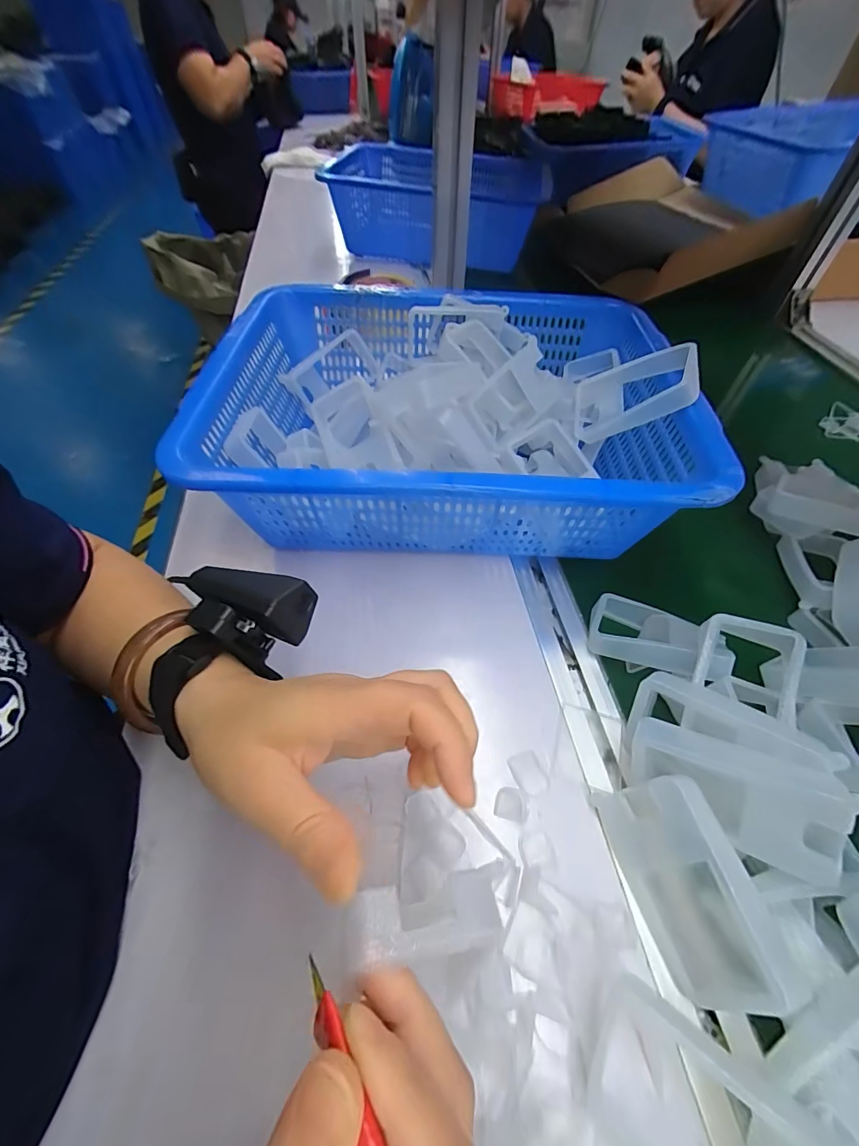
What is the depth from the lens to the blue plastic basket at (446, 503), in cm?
39.6
